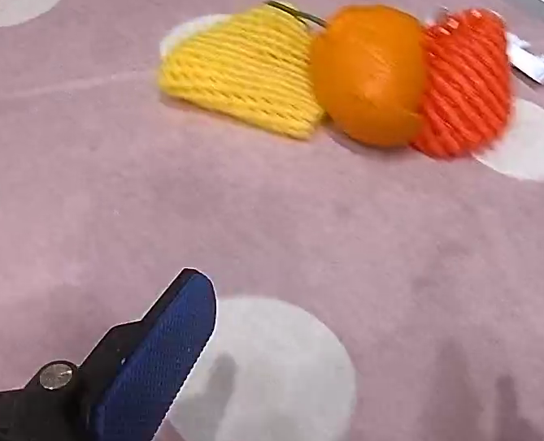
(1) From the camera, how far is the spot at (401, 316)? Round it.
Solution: 19cm
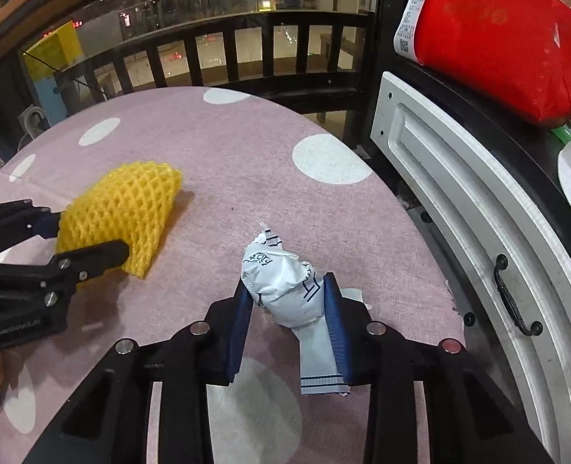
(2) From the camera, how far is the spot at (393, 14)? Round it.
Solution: 58cm
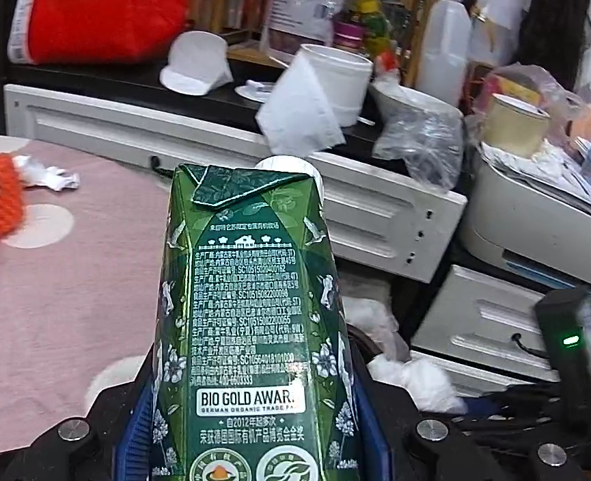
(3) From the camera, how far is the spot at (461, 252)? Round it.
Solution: 59cm
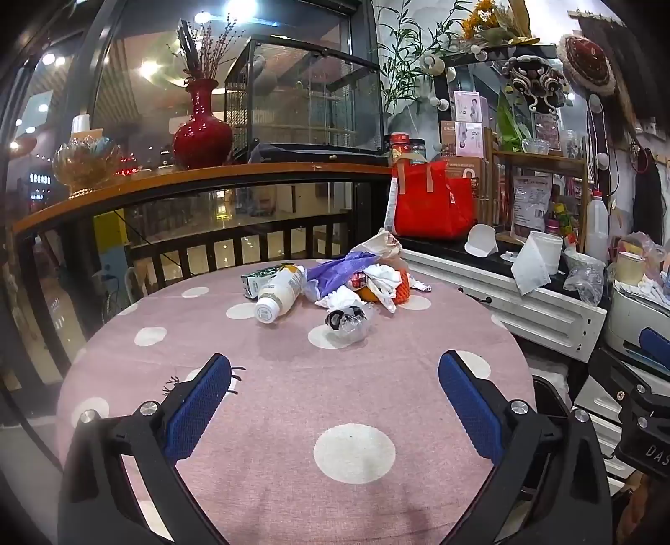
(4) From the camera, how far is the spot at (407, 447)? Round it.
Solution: 19cm
